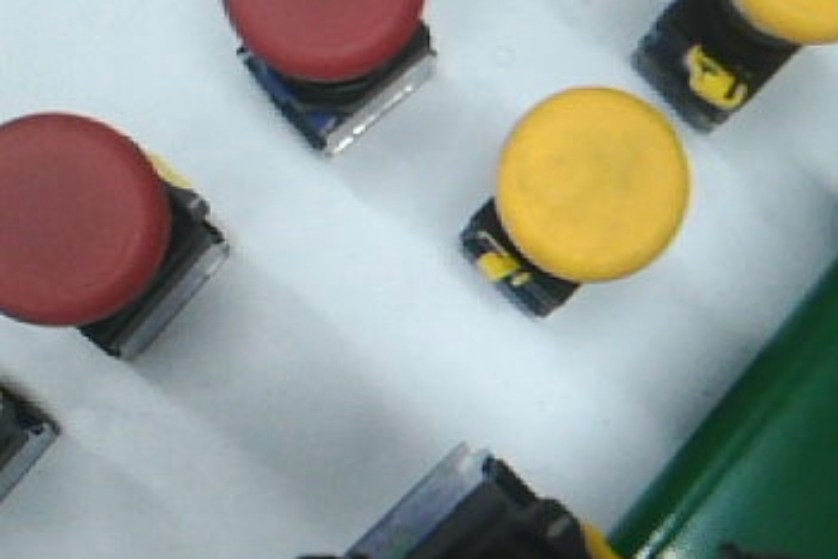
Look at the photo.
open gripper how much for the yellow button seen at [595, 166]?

About 37 millimetres.

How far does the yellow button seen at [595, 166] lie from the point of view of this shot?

About 226 millimetres.

